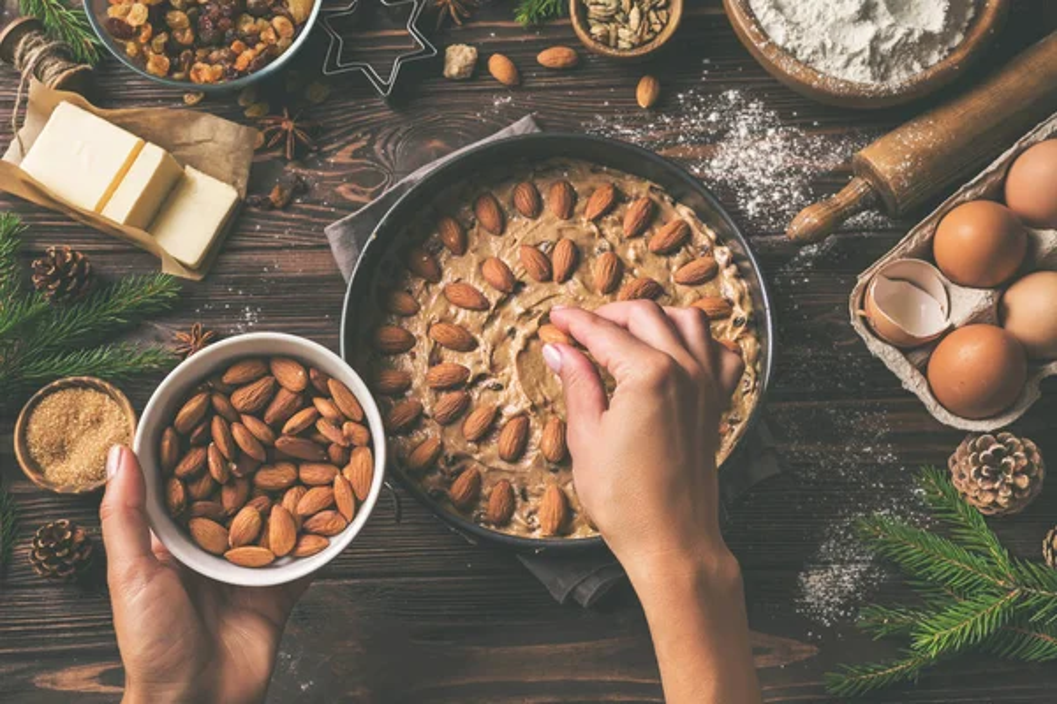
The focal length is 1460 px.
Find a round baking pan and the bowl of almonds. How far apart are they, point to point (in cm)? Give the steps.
Round baking pan: at (539, 154), depth ~ 81.5 cm
Bowl of almonds: at (261, 458), depth ~ 76.1 cm
Difference in the image plane ~ 22.0 cm
Depth difference = 81.5 - 76.1 = 5.4 cm
Distance = sqrt(difference in the image plane**2 + depth difference**2) = sqrt(22.0**2 + 5.4**2) = 22.7 cm
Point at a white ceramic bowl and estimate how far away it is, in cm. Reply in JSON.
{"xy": [166, 414], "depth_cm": 73.6}
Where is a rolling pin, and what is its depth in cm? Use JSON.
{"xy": [941, 145], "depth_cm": 82.1}
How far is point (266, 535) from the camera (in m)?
0.75
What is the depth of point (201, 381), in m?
0.75
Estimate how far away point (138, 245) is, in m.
0.86
